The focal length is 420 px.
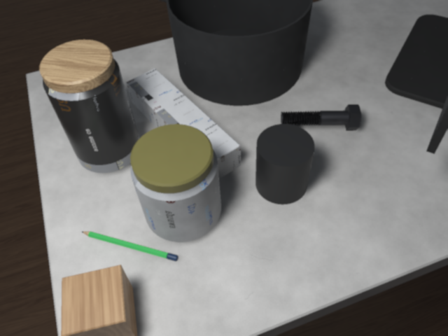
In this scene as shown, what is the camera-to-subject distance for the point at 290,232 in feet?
1.550

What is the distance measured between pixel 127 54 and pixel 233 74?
22.6cm

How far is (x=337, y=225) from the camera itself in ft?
1.559

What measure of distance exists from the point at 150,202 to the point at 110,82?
13.8 centimetres

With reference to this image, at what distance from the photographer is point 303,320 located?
0.427 metres

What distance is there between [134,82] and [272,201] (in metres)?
0.257

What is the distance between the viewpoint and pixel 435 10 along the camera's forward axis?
738 mm

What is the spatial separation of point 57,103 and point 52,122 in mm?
167

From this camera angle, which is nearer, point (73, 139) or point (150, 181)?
point (150, 181)

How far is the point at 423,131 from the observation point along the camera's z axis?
1.838ft

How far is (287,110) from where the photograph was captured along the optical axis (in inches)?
23.46

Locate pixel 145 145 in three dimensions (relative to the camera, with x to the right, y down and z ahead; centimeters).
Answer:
(-7.8, -2.3, 42.1)

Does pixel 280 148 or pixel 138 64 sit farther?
pixel 138 64

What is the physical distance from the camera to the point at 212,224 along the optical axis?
1.533 ft

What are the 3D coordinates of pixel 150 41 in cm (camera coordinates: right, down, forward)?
(-34.7, -59.3, 198.1)

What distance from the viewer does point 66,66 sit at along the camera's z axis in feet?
1.445

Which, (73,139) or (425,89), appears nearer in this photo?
(73,139)
